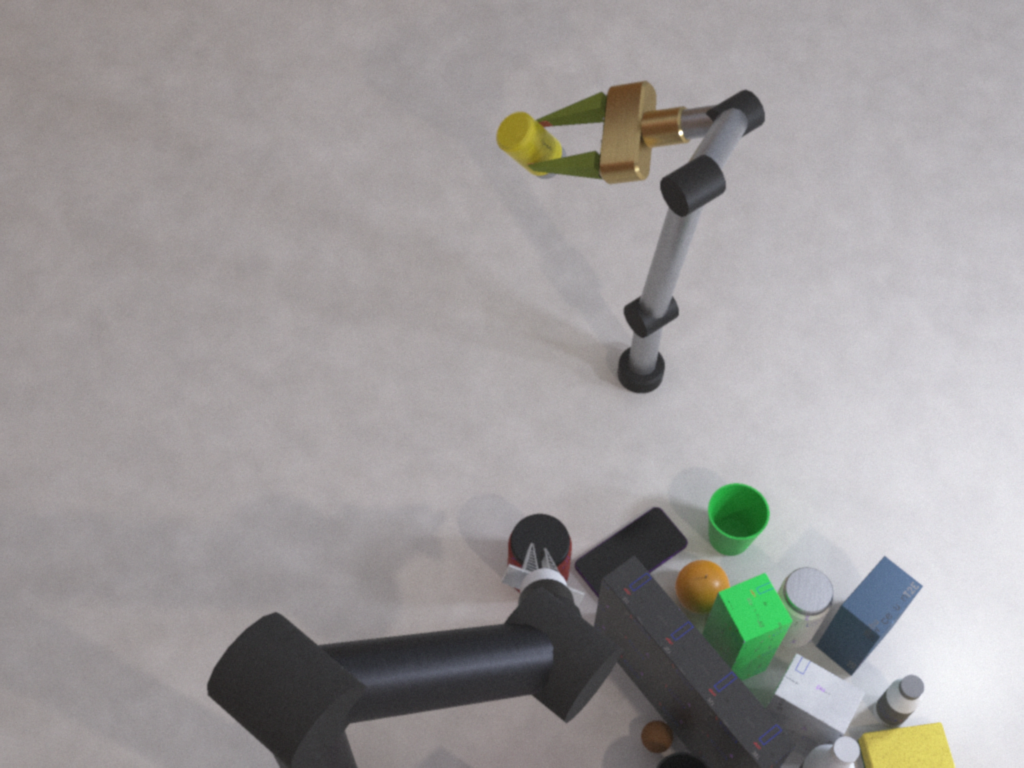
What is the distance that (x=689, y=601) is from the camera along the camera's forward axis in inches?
74.15

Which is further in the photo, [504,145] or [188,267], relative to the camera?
[188,267]

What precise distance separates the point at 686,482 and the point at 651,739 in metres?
0.401

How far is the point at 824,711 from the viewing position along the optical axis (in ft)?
5.578

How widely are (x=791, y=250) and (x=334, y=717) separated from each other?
4.155ft

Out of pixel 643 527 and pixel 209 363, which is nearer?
pixel 643 527

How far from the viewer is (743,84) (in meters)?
2.406

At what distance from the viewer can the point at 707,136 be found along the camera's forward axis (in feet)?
5.714

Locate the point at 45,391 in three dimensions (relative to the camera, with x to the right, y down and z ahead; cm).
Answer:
(-71.6, 1.2, 209.6)

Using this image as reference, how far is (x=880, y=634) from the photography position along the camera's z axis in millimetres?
1741

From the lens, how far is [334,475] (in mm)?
2029

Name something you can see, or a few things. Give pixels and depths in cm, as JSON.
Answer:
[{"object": "jar", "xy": [528, 142], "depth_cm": 194.4}]

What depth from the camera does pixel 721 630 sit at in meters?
1.773

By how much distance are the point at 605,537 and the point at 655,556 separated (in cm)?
7.8

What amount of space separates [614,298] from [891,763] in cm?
81.8

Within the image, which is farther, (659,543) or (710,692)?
(659,543)

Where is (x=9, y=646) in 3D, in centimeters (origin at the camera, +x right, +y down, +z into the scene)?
(-69.8, 36.5, 189.8)

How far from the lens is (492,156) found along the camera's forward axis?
232.4 cm
